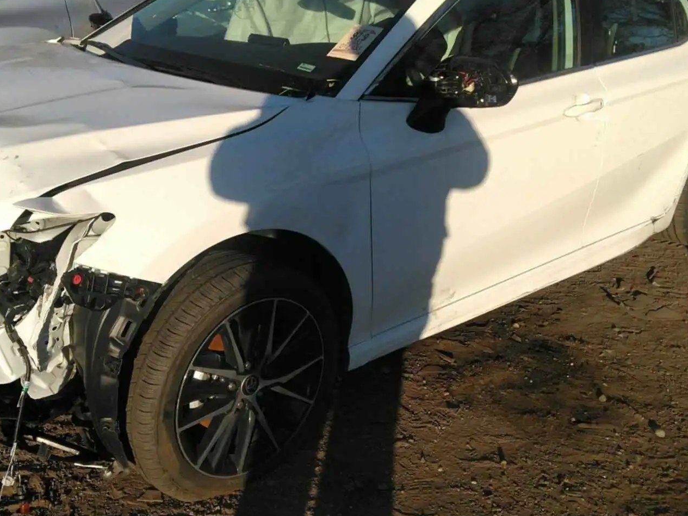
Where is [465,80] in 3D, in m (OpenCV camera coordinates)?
(0.42, -0.61, 2.81)

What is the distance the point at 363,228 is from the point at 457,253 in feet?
1.80

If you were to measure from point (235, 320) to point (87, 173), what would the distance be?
64 centimetres

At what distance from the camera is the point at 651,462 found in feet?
10.2

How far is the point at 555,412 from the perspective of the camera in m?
3.39

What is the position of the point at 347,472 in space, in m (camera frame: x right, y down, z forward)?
(0.01, 0.78, 2.95)

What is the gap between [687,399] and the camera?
354 cm

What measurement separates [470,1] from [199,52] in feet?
3.62

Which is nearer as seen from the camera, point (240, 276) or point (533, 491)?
point (240, 276)

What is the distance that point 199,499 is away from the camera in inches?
107

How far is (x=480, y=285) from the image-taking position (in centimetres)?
339

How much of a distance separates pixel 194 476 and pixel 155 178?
0.99m

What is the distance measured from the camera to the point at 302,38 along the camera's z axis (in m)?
3.23

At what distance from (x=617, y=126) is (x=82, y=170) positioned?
247 cm

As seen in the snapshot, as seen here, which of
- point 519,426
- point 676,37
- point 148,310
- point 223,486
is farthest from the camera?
point 676,37

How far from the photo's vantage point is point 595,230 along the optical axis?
3917mm

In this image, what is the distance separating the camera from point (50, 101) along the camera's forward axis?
106 inches

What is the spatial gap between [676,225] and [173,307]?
3437mm

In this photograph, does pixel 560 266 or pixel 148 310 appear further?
pixel 560 266

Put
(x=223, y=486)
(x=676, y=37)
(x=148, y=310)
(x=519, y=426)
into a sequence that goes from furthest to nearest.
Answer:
(x=676, y=37) > (x=519, y=426) > (x=223, y=486) > (x=148, y=310)

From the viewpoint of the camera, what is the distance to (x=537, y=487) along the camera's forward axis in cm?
294

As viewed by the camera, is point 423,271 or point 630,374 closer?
point 423,271

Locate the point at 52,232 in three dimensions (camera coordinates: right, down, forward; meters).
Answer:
(-0.84, -0.07, 2.29)
